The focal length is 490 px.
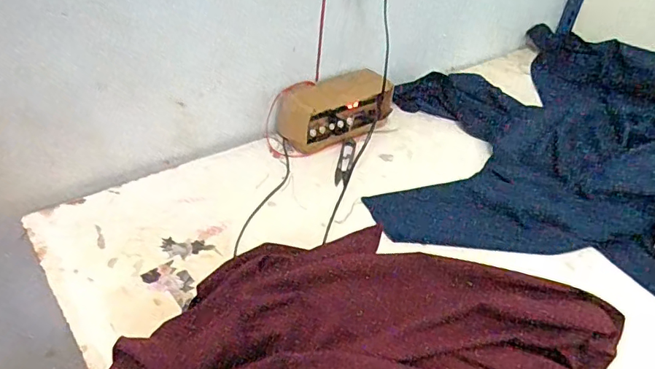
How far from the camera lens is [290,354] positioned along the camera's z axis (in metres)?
0.409

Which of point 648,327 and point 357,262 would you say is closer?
point 357,262

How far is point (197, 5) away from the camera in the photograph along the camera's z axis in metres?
0.607

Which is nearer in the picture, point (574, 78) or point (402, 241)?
point (402, 241)

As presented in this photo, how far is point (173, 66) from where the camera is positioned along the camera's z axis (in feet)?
2.094

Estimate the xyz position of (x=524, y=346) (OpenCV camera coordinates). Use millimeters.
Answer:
(178, 146, 442)

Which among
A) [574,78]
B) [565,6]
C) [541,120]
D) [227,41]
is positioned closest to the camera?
[227,41]

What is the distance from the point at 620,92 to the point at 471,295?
63.1 centimetres

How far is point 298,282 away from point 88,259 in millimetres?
265

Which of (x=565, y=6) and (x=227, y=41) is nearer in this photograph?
(x=227, y=41)

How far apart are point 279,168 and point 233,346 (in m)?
0.345

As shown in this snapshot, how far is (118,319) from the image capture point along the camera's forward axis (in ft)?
1.631

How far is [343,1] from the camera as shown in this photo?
745mm

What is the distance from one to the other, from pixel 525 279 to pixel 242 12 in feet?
1.571

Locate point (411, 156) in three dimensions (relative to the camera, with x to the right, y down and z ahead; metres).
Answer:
(0.130, -0.044, 0.760)

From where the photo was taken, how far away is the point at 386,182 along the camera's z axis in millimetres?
703

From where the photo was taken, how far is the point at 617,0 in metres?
1.027

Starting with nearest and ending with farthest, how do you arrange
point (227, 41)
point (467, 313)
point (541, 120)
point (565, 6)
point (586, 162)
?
point (467, 313) → point (227, 41) → point (586, 162) → point (541, 120) → point (565, 6)

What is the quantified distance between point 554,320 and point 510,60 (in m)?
0.752

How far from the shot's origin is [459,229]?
665 mm

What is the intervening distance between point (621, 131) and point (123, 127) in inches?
29.62

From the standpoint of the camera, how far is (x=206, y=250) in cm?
58.0

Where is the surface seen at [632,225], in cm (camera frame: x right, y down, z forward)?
(40.2, 5.4, 64.4)
